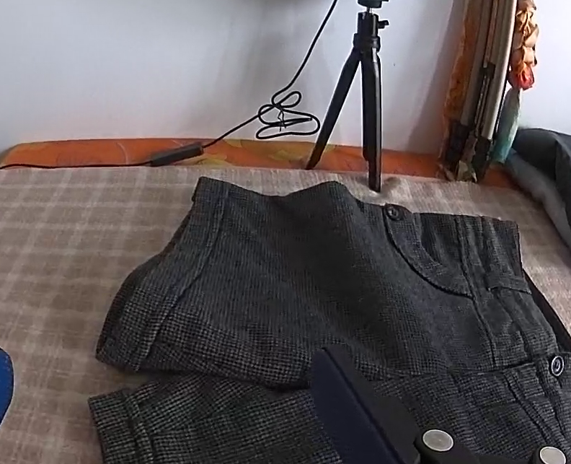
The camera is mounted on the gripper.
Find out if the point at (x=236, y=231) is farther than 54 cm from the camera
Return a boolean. False
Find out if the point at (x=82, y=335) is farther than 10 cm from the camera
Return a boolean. True
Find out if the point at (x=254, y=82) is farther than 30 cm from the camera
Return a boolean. True
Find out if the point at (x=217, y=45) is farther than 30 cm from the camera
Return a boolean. True
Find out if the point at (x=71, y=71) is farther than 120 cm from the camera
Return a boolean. False
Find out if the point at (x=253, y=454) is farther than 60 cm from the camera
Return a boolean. False
